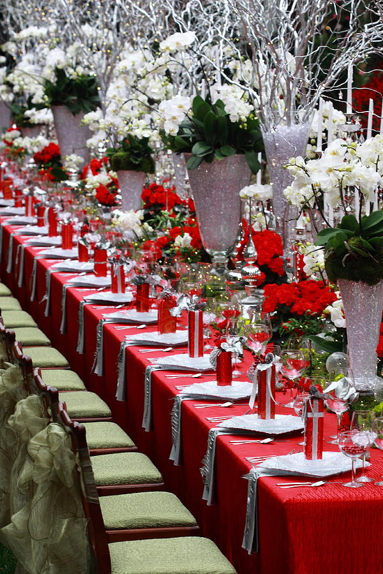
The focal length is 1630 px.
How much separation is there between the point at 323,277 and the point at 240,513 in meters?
2.13

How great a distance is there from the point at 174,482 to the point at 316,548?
201 centimetres

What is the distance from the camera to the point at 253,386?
15.5ft

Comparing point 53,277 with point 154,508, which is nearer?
point 154,508

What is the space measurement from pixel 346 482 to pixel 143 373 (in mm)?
2209

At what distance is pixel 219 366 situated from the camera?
519cm

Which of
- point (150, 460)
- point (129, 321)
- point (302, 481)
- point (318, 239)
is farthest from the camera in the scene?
point (129, 321)

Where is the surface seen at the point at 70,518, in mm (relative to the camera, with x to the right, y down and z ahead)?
(-309, 594, 4163)

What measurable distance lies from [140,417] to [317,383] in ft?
6.86

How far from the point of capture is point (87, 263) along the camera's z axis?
970 centimetres

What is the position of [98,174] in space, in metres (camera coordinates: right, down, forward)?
(-0.70, -0.85, 12.22)

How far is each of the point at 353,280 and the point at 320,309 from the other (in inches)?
41.7

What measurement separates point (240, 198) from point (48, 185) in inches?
226

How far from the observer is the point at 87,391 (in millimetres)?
7650

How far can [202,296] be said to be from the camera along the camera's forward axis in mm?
7115

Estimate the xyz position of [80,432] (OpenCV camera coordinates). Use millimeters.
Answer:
(-262, 343, 3822)

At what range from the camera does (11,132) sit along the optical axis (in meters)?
19.2

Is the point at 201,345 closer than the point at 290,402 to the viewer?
No

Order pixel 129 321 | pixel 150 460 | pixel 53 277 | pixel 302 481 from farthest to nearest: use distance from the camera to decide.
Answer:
1. pixel 53 277
2. pixel 129 321
3. pixel 150 460
4. pixel 302 481

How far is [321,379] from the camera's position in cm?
439

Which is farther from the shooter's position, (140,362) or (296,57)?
(296,57)

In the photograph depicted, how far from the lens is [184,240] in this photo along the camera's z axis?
8.50 m

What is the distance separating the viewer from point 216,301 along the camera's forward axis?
612 cm
